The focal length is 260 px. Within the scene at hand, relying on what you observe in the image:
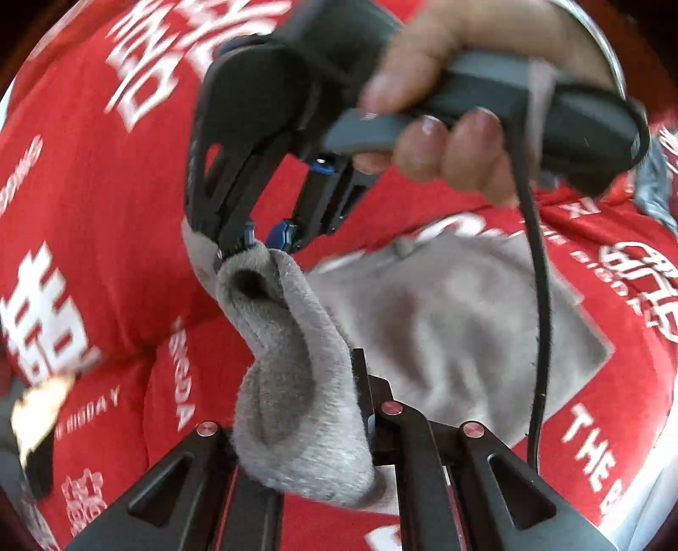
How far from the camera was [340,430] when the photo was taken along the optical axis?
0.214 feet

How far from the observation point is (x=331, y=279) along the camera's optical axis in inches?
12.53

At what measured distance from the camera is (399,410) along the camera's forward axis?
0.080 meters

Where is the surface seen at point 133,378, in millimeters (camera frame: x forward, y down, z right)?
(285, 139, -314)

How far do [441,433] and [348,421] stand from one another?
33 mm

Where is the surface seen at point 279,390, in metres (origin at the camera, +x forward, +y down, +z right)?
(0.080, 0.034, -0.020)

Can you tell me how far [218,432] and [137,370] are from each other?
36.4cm

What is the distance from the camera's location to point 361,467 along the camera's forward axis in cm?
6.1

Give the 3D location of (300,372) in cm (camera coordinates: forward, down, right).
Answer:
(8.5, 2.9, -1.3)

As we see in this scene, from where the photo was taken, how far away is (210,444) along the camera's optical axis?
6.3 cm

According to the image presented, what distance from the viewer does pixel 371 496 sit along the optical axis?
2.40 inches

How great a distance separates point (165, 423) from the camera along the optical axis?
248 mm

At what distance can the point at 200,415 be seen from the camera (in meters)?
0.246

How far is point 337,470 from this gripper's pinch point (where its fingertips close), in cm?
7.5

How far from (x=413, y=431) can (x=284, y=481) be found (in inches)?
1.60

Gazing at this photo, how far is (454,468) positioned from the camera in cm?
6.1

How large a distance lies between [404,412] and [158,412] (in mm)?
349

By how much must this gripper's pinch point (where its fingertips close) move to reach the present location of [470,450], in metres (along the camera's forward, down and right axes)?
(-0.073, 0.013, 0.038)
